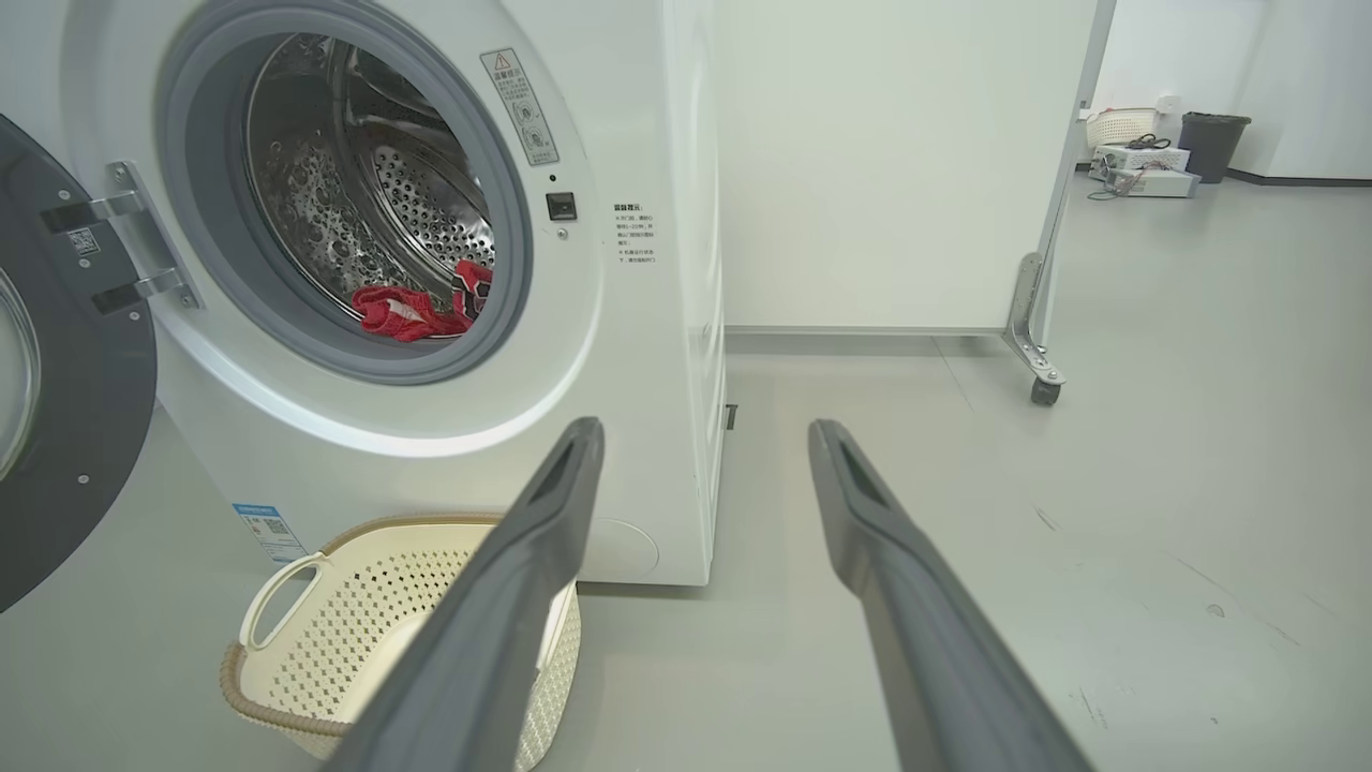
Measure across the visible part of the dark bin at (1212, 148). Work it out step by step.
True span ≈ 26.4 cm
Edge pixels: (1178, 145), (1234, 150)
Apparent span = √((1234 − 1178)² + (150 − 145)²) = 56 px
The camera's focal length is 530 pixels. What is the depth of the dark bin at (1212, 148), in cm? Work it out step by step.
Distance = focal length × true span ÷ apparent span = 530 × 26.4 ÷ 56 = 249.9 cm
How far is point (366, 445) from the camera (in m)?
0.543
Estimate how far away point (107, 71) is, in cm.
36.9
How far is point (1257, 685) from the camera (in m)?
0.489
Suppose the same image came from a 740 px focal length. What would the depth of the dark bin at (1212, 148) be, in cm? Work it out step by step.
Distance = focal length × true span ÷ apparent span = 740 × 26.4 ÷ 56 = 348.9 cm
